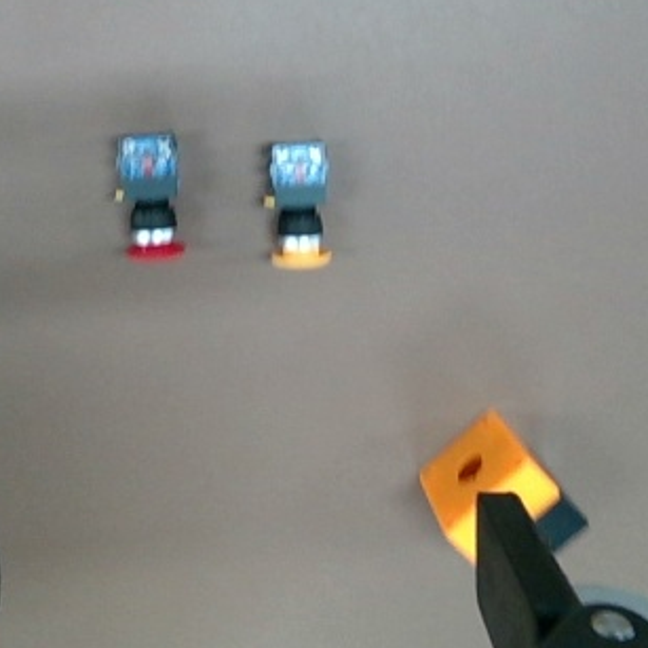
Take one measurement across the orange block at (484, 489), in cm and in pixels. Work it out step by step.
Real size ≈ 7.3 cm
Edges: (442, 525), (529, 451)
Apparent size = sqrt((529 - 442)^2 + (525 - 451)^2) = 114 px
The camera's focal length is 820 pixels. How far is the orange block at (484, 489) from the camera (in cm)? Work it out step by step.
Depth = focal length * real size / apparent size = 820 * 7.3 / 114 = 52.5 cm
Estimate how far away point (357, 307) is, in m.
0.551
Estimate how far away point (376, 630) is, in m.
0.604
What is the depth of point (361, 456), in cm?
57.4
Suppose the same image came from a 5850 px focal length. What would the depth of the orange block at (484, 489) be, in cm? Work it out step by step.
Depth = focal length * real size / apparent size = 5850 * 7.3 / 114 = 374.6 cm
